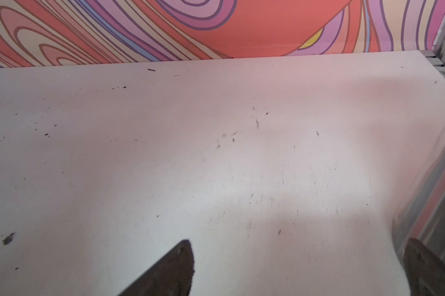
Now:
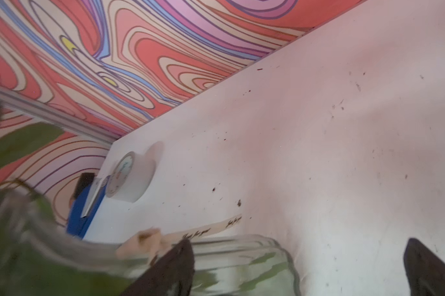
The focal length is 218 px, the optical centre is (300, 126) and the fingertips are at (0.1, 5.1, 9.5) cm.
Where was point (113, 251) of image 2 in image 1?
out of view
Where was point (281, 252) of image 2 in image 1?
out of view
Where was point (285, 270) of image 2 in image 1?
out of view
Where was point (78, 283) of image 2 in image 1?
out of view
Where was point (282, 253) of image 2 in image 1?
out of view
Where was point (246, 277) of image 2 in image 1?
out of view
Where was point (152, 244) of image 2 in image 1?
out of view
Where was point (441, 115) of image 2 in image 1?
[326, 173]
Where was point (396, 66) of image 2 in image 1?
[298, 116]
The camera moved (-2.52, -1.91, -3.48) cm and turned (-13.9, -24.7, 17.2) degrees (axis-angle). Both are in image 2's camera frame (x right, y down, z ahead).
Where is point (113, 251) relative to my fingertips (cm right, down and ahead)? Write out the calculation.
Match in image 1: out of view, so can't triangulate
Estimated depth ≈ 12.5 cm
Right of the camera ≈ -10.7 cm
Down from the camera ≈ 6.7 cm
Offset = (right, down, depth) - fingertips = (-10.7, 6.7, 12.5) - (0.1, 5.1, 9.5) = (-10.8, 1.6, 3.0) cm
Between the fingers? no
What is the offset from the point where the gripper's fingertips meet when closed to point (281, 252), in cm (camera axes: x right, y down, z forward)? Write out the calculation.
Match in image 1: out of view, so can't triangulate
Estimated depth ≈ 22.2 cm
Right of the camera ≈ -1.9 cm
Down from the camera ≈ 12.0 cm
Offset = (right, down, depth) - fingertips = (-1.9, 12.0, 22.2) - (0.1, 5.1, 9.5) = (-2.0, 6.9, 12.7) cm
Between the fingers? no
